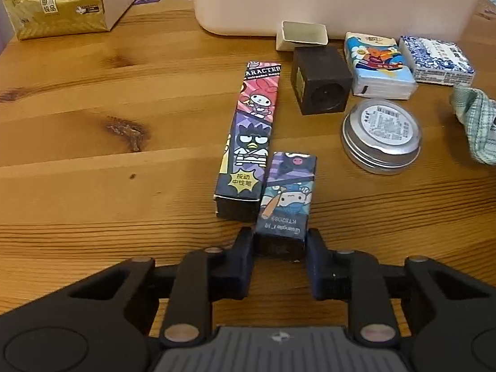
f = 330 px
* **the long character box at (239, 188) real width:** 23mm
